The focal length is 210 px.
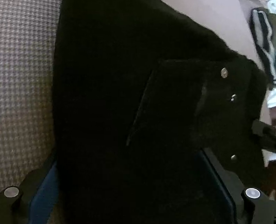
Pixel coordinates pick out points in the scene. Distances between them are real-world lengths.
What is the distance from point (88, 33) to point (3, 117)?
65 mm

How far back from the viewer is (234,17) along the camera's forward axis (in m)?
0.471

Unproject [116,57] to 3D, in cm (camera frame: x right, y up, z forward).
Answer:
(-1.2, 3.1, 11.8)

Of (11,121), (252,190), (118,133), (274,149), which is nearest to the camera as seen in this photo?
(252,190)

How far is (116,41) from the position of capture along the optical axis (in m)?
0.118

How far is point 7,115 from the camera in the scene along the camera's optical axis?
0.097 meters

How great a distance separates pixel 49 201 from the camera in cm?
8.3

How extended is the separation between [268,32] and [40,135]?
36.72 inches

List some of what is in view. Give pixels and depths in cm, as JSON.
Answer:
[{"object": "black pants", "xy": [131, 100], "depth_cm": 12.4}]

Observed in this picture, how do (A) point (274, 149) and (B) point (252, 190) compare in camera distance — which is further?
(A) point (274, 149)

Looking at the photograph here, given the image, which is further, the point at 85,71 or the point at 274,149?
the point at 274,149

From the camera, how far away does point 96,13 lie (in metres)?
0.110

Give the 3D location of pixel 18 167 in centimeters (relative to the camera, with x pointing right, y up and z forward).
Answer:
(-6.2, -3.1, 9.7)

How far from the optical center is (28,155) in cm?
10.2

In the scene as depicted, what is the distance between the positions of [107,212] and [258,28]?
899mm

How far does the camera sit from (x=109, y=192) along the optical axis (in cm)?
11.7

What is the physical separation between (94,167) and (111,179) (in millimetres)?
12

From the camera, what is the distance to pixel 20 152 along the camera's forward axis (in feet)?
0.326
